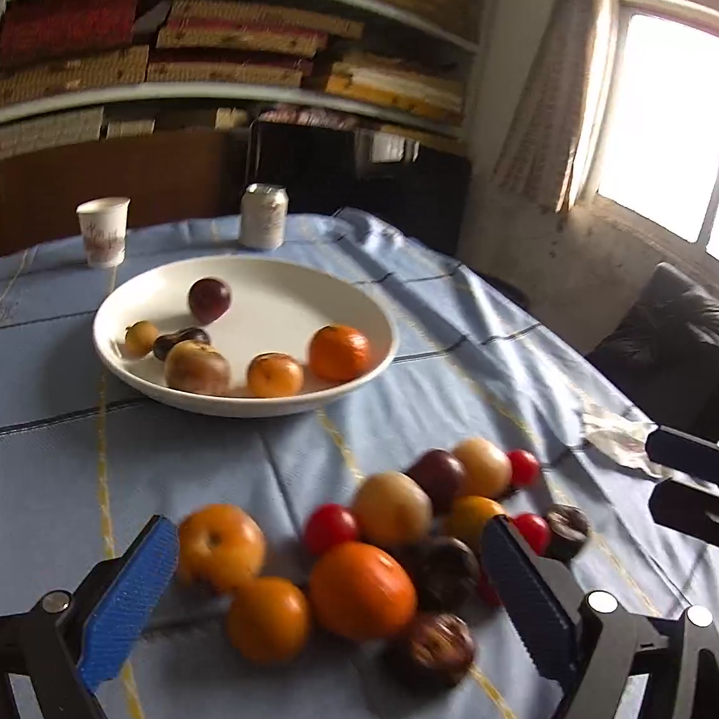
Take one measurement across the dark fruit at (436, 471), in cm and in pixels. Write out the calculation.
Physical span: about 3.1 cm
Endpoints: (423, 454), (455, 496)
Apparent span = sqrt((455 - 423)^2 + (496 - 454)^2) = 53 px
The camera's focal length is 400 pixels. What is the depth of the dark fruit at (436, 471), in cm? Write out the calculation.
Distance = focal length * physical span / apparent span = 400 * 3.1 / 53 = 23.4 cm
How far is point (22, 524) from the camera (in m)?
0.17
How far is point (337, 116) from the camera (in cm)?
123.6
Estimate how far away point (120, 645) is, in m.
0.07
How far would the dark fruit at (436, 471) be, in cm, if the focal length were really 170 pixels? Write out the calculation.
Distance = focal length * physical span / apparent span = 170 * 3.1 / 53 = 9.9 cm
